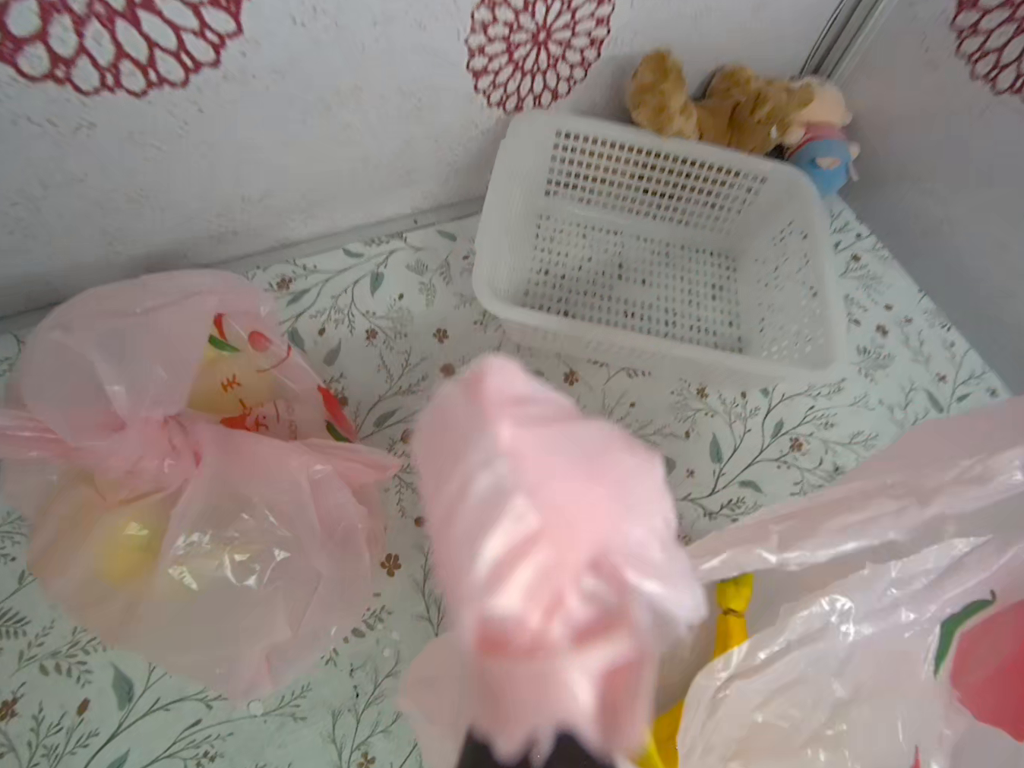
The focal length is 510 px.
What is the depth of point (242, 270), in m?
0.53
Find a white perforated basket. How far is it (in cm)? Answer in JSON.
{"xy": [653, 255], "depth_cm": 60.2}
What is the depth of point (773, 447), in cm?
51.2
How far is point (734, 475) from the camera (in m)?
0.49
